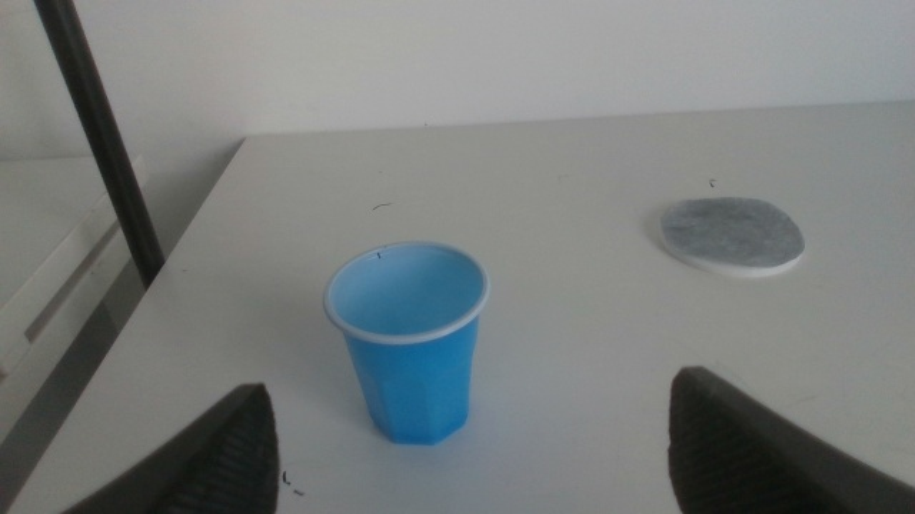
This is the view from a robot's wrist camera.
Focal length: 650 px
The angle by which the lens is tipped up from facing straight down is 56 deg.
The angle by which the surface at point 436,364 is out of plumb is 8 deg.
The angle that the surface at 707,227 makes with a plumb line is 89 deg.
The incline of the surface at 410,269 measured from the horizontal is 89 deg.
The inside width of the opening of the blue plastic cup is 6.5 cm.
